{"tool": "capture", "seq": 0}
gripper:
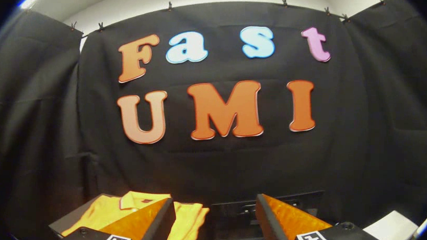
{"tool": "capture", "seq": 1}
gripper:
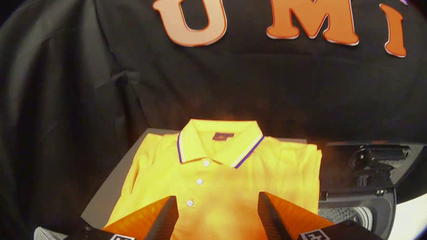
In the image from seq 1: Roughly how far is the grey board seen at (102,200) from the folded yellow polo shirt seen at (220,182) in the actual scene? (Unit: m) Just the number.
0.306
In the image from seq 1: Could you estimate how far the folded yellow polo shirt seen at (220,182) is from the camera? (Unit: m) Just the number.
0.295
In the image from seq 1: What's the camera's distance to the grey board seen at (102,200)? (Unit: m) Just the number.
0.300
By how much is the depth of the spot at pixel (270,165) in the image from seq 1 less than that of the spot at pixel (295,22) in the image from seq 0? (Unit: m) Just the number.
0.619
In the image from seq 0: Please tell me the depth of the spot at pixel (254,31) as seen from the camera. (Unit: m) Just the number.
0.947
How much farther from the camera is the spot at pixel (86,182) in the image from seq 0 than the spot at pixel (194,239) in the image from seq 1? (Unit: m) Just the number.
0.635
